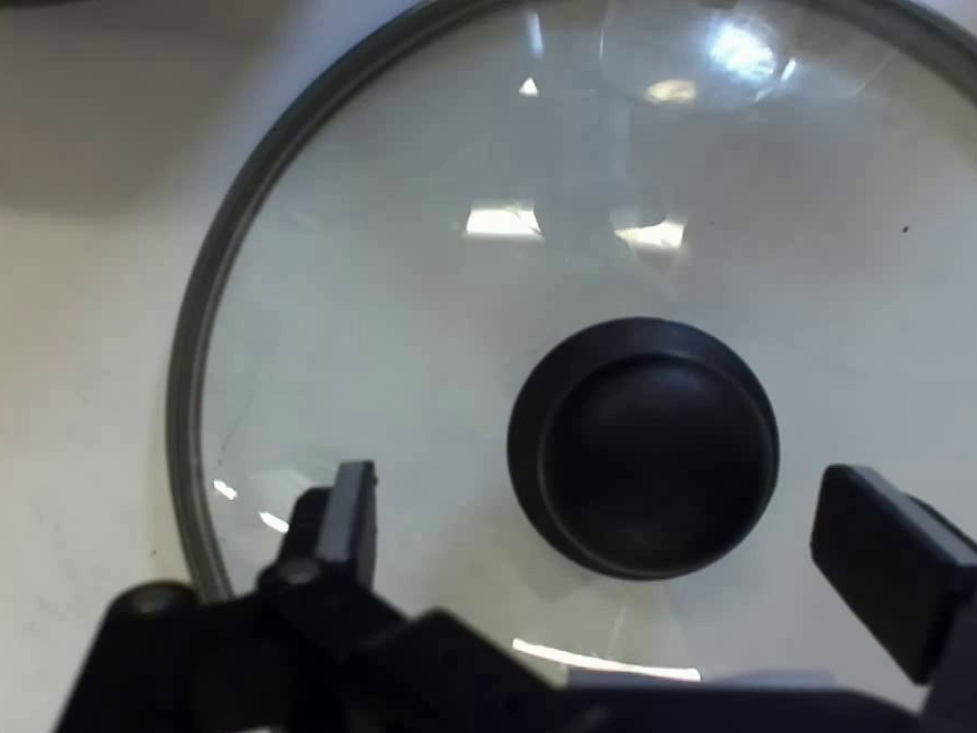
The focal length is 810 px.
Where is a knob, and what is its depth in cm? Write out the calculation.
Pixel: (658, 460)
Endpoints: (547, 353), (738, 544)
Size in the image = √((738 − 547)² + (544 − 353)²) = 270 px
True size ≈ 6.1 cm
Distance = focal length × true size / size in the image = 810 × 6.1 / 270 = 18.3 cm
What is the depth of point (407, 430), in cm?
23.3
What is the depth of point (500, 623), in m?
0.233
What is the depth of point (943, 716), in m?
0.083
